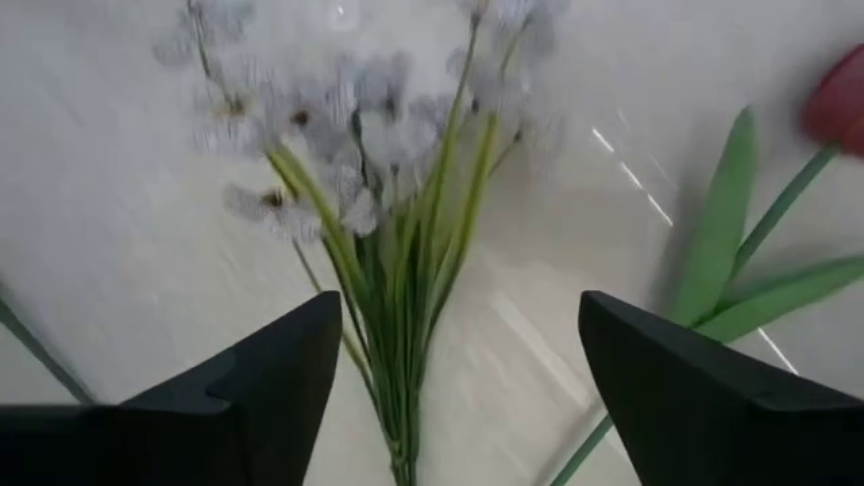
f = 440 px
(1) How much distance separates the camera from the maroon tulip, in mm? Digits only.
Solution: 143
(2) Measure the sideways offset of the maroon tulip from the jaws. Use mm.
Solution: 122 right
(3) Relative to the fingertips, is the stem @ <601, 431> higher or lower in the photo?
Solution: lower
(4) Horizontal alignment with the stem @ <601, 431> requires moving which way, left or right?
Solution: right
